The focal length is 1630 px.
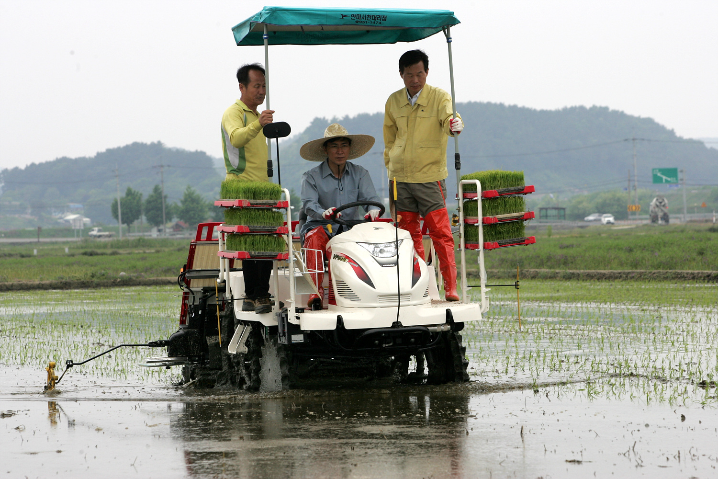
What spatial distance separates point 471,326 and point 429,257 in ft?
28.3

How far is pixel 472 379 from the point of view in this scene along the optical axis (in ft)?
52.4

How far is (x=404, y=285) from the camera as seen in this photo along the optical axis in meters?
13.9

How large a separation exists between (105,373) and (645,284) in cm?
2512

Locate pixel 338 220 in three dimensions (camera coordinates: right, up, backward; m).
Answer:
(-0.20, 0.18, -15.54)

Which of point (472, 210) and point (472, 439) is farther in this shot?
point (472, 210)

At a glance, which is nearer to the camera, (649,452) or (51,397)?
(649,452)

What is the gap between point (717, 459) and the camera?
378 inches

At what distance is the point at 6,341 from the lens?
2497 cm

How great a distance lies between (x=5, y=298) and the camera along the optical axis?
4487 centimetres

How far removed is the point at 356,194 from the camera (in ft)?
53.4

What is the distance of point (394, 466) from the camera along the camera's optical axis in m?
9.41

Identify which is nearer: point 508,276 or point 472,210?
point 472,210

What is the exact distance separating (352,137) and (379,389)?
8.51 feet

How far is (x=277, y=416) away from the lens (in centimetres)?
1275

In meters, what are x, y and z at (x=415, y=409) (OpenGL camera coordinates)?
(0.45, -1.36, -13.02)

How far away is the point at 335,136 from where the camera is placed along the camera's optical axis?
52.0 feet

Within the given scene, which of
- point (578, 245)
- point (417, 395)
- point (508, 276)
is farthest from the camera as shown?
point (578, 245)

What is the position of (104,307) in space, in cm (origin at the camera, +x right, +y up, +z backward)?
(-588, -157, -3769)

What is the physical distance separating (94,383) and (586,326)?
953cm

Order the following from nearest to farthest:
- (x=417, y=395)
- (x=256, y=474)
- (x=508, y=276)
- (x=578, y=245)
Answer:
(x=256, y=474), (x=417, y=395), (x=508, y=276), (x=578, y=245)

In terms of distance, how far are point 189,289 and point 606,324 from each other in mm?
9703

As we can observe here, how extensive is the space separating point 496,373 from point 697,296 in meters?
17.5
